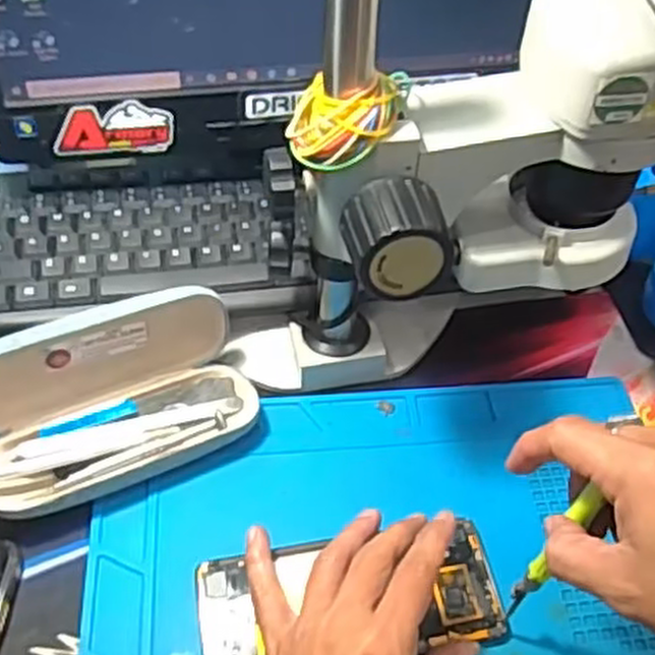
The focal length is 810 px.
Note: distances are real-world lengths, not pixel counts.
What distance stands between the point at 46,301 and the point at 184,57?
0.168 m

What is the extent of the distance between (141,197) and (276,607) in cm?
29.7

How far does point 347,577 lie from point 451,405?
166 millimetres

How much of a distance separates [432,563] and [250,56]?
12.73 inches

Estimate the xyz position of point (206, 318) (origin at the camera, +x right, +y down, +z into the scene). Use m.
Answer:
(-0.071, -0.003, 0.502)

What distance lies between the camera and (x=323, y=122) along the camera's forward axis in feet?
1.329

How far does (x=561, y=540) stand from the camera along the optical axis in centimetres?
32.8

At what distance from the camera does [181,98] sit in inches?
20.46

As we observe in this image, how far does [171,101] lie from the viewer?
520 mm

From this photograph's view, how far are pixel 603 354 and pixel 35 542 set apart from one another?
0.384 meters

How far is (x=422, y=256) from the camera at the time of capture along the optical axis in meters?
0.398

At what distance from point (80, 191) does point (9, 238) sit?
58mm

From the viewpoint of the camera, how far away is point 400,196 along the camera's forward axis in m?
0.396

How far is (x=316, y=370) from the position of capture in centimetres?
51.6

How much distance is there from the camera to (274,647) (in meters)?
0.381

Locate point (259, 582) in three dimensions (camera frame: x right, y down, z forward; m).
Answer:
(-0.033, 0.130, 0.404)

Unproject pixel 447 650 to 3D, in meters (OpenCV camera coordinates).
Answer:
(0.061, 0.163, 0.393)

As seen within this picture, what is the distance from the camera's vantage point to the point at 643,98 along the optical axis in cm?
38.4
